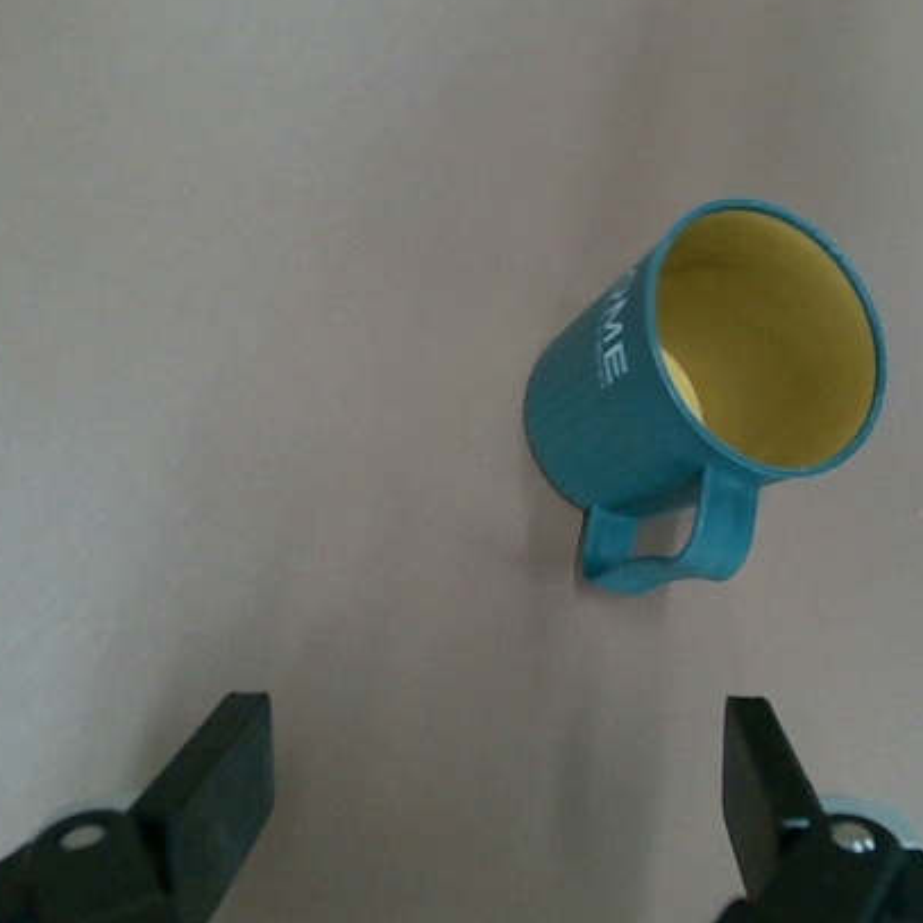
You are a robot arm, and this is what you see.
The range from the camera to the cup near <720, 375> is 0.30 meters.
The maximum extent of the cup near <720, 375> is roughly 0.12 meters.
